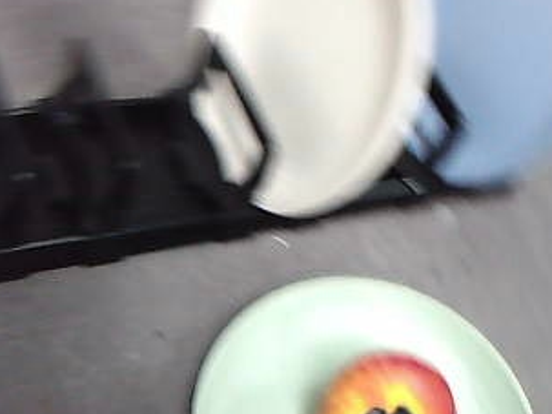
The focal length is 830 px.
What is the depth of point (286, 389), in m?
0.47
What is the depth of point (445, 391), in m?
0.44
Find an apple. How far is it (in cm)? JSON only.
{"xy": [387, 382], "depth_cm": 42.3}
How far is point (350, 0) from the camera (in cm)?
50.1
